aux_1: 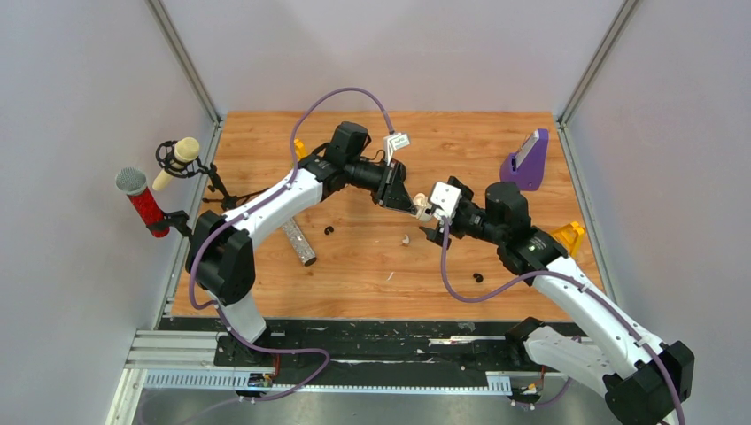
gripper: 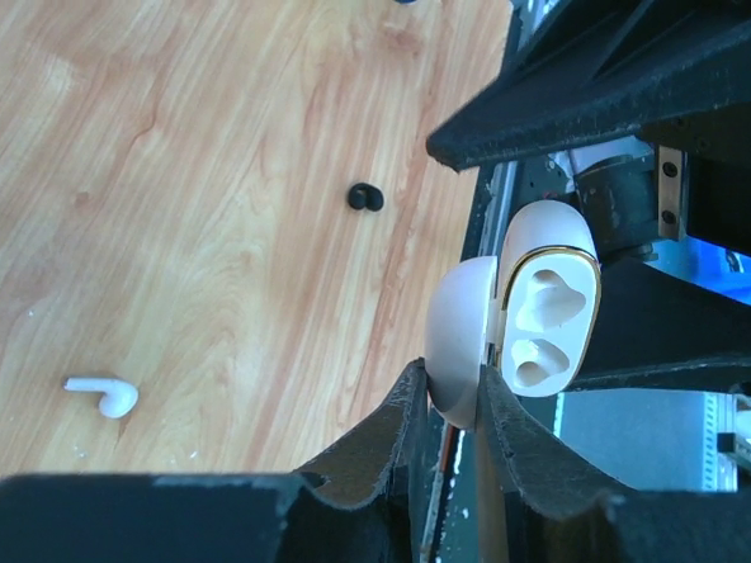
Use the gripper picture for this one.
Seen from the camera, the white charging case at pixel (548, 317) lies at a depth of 5 inches.
